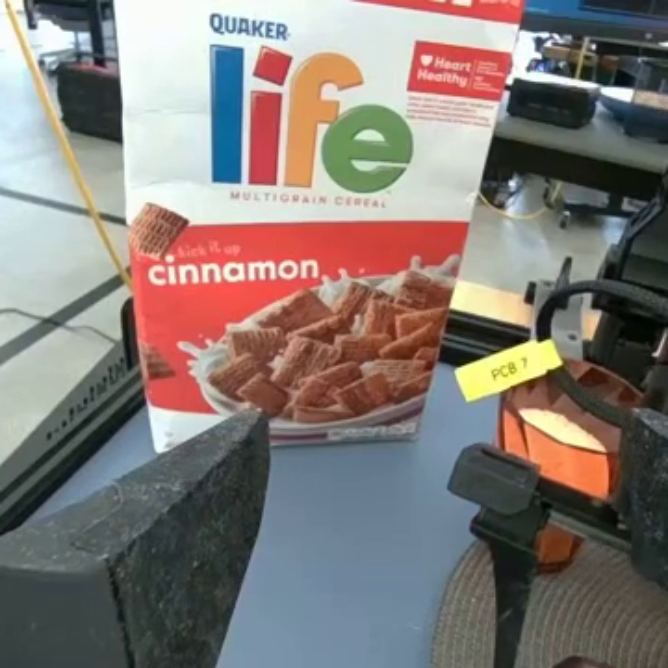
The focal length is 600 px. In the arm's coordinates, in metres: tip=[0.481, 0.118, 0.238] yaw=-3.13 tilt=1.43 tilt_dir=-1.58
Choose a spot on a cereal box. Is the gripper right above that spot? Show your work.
Cereal box: pixel (308, 221)
Spot straight below the gripper: below the picture
Gap right in the picture ≈ -0.056 m
Gap up in the picture ≈ 0.247 m
Picture right, in the arm's axes = (cos(yaw), sin(yaw)) = (cos(-3.13), sin(-3.13)) = (-1.000, -0.012)
Picture up, in the arm's axes = (-sin(yaw), cos(yaw)) = (0.012, -1.000)
Move = gap right × picture right + gap up × picture up = -0.056 × (-1.000, -0.012) + 0.247 × (0.012, -1.000) = (0.059, -0.246) m
New position = tip + move = (0.481, 0.118) + (0.059, -0.246) = (0.540, -0.128) m
Length of the move = √(0.059² + (-0.246)²) = 0.253 m
Lined up (within 0.02 m)? 0.253 ≥ 0.02, so no
